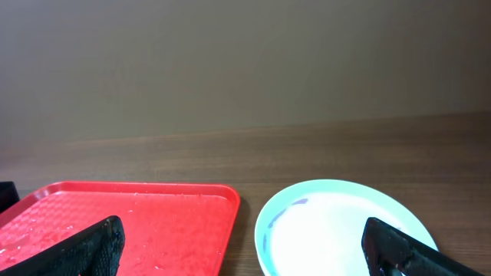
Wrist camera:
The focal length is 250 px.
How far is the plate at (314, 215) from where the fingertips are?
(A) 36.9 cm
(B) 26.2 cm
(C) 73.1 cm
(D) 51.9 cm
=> B
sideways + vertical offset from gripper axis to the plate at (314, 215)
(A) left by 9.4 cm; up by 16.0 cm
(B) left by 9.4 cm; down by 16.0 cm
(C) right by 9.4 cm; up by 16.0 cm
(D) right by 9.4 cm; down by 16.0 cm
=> D
